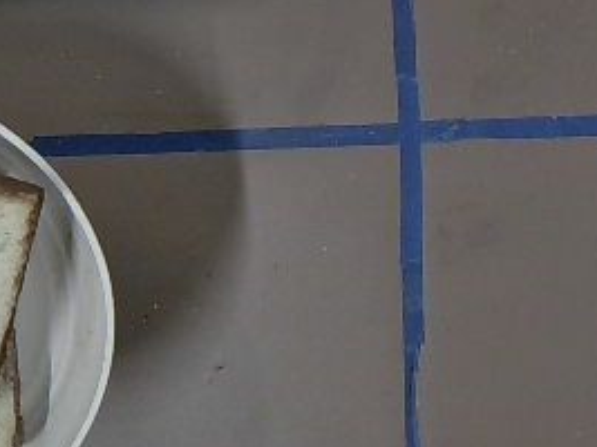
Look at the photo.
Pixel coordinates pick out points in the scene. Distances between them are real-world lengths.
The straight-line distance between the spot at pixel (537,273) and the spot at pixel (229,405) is 16.0 cm.
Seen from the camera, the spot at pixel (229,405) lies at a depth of 51.7 cm.
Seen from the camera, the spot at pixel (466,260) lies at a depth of 49.0 cm.
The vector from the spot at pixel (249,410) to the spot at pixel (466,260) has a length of 12.7 cm.
